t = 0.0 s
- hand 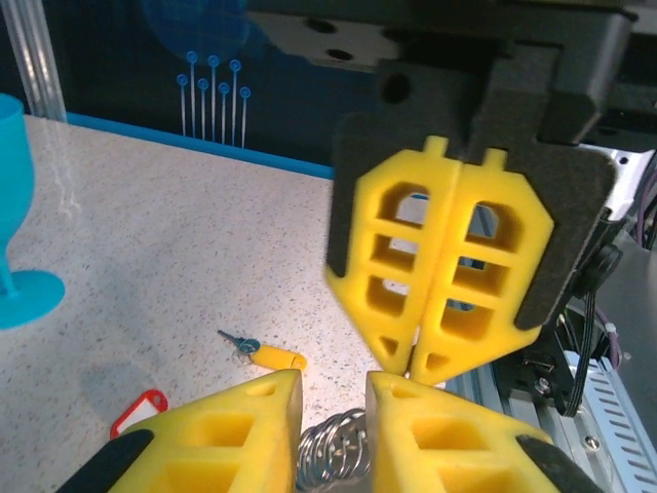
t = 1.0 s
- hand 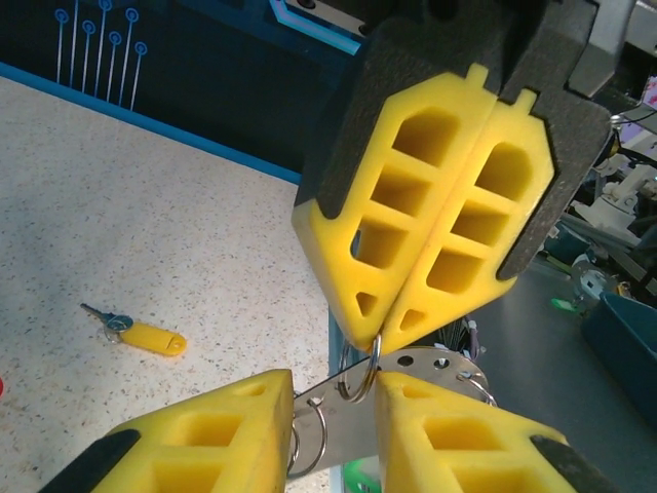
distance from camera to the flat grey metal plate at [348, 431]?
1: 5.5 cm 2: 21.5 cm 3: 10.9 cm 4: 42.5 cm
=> 3: 10.9 cm
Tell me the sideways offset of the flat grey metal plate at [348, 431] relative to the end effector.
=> right: 0.4 cm
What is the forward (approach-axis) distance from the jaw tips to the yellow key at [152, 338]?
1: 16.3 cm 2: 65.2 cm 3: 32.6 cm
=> 1: 16.3 cm
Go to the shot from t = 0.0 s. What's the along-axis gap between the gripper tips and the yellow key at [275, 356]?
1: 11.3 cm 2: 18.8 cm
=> 2: 18.8 cm
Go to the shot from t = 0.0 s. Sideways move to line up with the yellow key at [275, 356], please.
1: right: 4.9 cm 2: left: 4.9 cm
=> 2: left: 4.9 cm
